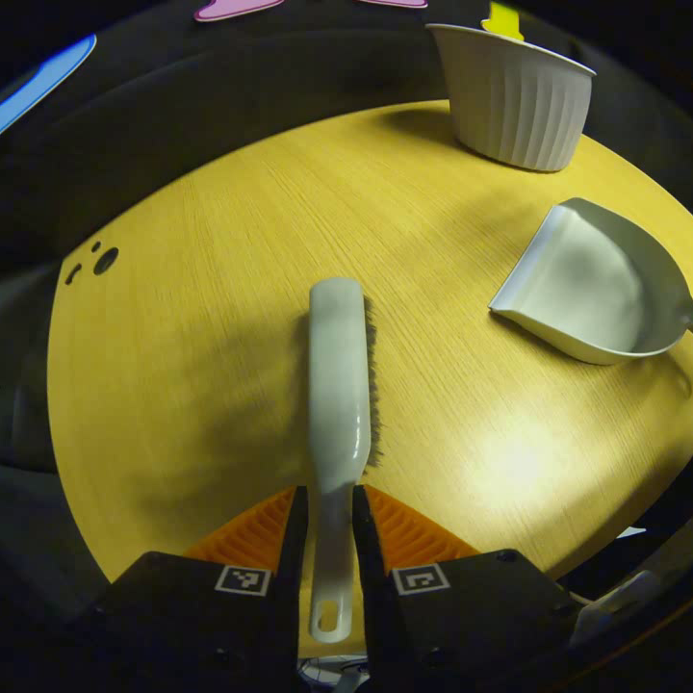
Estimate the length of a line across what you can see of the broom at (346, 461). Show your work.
True span ≈ 3.2 cm
Opposite edges: (310, 461), (367, 461)
Span in pixels = 367 - 310 = 57 px
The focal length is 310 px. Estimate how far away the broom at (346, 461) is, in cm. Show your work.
Distance = focal length * true span / span in pixels = 310 * 3.2 / 57 = 17.4 cm
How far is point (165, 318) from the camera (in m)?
0.29
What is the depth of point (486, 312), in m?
0.22
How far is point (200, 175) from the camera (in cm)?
39.3
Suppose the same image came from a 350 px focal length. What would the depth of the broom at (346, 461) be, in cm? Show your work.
Distance = focal length * true span / span in pixels = 350 * 3.2 / 57 = 19.6 cm
